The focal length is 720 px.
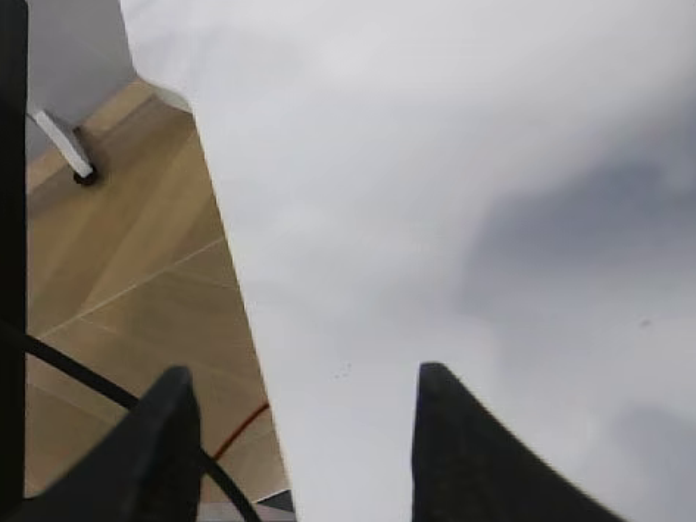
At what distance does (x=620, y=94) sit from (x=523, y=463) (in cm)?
19.4

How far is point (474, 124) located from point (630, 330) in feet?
0.327

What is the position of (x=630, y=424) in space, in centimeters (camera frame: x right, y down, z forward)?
(7.2, 4.2, 19.0)

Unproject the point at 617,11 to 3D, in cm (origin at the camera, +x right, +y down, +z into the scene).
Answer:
(9.8, -9.1, 27.1)

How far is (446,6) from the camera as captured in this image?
31.3 cm

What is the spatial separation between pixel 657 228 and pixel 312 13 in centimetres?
20.4

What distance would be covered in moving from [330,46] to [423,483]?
0.850 feet

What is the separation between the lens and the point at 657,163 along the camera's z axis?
23.0cm

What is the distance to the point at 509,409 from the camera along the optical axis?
8.03 inches

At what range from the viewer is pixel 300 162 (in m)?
0.295

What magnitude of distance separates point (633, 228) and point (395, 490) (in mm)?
104

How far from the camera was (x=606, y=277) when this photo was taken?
0.215 m

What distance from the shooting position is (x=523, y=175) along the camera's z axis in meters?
0.247

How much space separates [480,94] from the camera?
0.276 metres

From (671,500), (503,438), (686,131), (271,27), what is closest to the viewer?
(503,438)

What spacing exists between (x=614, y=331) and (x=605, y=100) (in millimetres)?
88

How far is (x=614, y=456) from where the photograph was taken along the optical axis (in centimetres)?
18.7

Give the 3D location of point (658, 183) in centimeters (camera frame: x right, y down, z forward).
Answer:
(9.4, -2.4, 22.6)

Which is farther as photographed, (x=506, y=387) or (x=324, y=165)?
(x=324, y=165)

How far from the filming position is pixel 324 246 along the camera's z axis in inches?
10.43

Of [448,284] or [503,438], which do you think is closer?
[503,438]

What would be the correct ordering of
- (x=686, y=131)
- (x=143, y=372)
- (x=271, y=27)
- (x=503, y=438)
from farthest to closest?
(x=143, y=372), (x=271, y=27), (x=686, y=131), (x=503, y=438)
